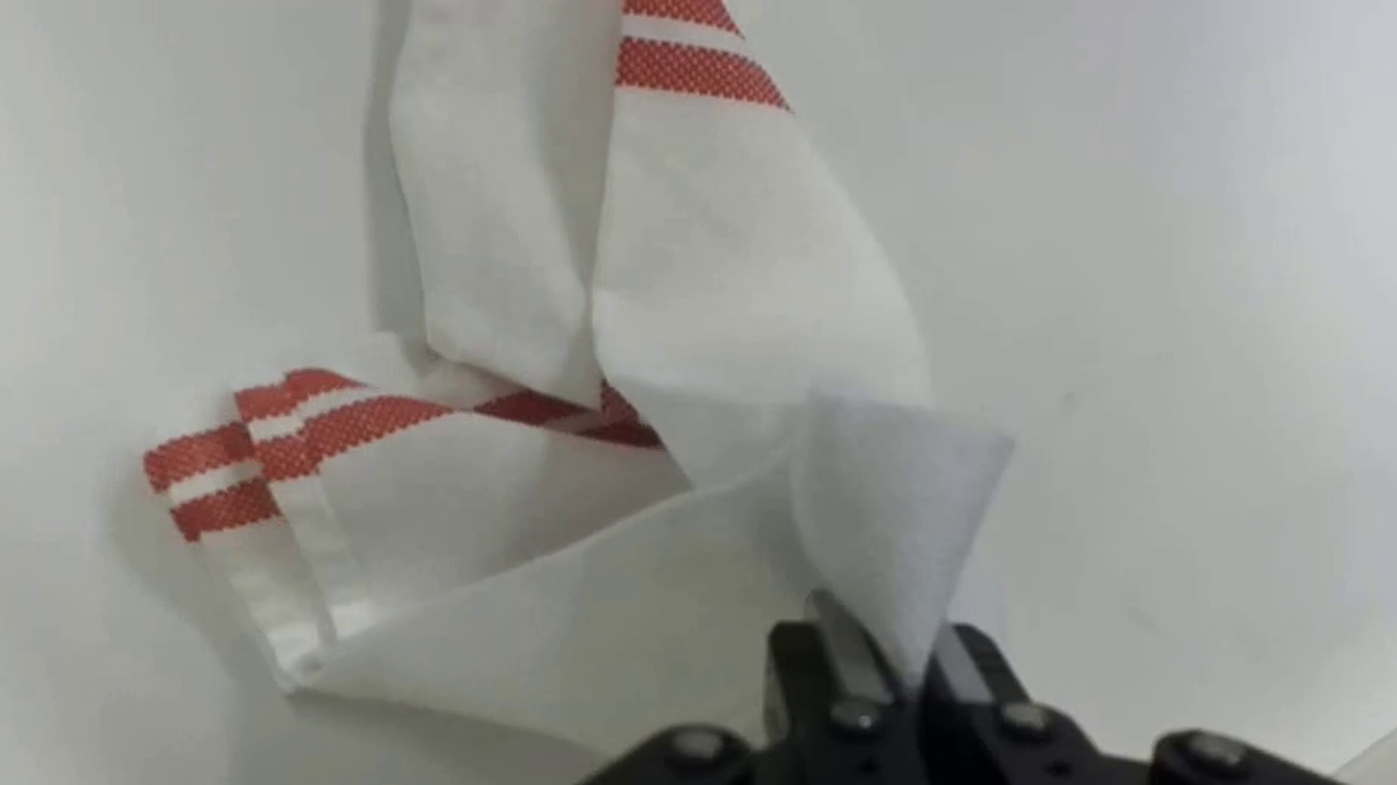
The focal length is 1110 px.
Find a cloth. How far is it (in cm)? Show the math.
Pixel: (514, 511)
Opposite edges: (244, 613), (856, 214)
Span in pixels = sqrt((856 - 244)**2 + (613 - 214)**2) = 731 px
True span ~ 17.9 cm
Depth = focal length * true span / span in pixels = 1110 * 17.9 / 731 = 27.2 cm
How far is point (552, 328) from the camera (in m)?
0.27
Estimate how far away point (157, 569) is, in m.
0.29
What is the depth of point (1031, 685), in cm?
38.4
